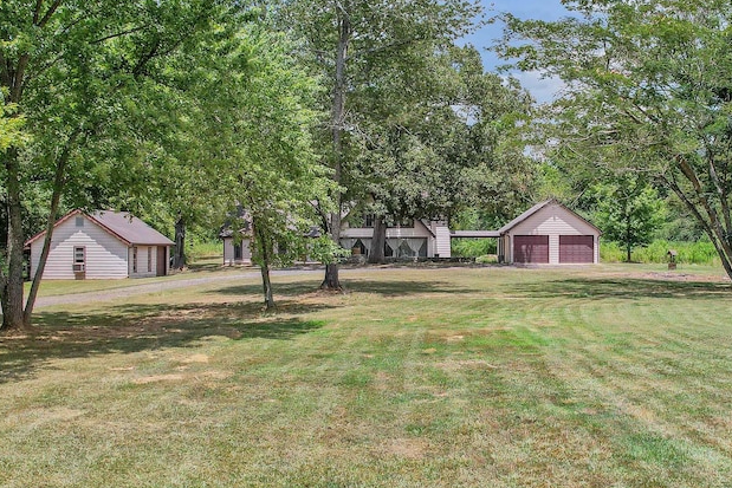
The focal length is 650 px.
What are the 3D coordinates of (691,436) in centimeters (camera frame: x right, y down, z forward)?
(273, 162, 545)

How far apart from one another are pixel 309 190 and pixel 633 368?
11.1 meters

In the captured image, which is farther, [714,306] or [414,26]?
[414,26]

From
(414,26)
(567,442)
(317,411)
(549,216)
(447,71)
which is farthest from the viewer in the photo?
(549,216)

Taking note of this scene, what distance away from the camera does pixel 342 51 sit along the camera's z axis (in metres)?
24.6

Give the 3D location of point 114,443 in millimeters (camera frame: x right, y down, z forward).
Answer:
(-2146, 1702, 5521)

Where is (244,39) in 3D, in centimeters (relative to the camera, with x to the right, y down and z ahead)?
(-250, -420, 1333)

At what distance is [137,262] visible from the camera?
39.3 metres

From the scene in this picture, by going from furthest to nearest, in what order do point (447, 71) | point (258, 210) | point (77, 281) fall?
point (77, 281) → point (447, 71) → point (258, 210)

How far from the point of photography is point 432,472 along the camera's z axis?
15.7 ft

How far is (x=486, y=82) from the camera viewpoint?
4710 centimetres

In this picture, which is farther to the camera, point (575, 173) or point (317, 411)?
point (575, 173)

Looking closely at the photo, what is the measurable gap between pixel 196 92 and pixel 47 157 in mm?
2899

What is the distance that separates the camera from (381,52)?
25094 millimetres

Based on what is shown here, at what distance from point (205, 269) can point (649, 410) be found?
44847 millimetres

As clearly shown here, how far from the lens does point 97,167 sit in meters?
11.1

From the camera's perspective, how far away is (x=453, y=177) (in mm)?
45350

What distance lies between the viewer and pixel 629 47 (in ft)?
74.6

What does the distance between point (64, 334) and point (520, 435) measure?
10.7 m

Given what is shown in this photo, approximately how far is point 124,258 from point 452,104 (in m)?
21.7

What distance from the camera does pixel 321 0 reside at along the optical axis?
23.9 meters

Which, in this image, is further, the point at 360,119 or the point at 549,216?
the point at 549,216

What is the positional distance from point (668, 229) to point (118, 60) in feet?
208
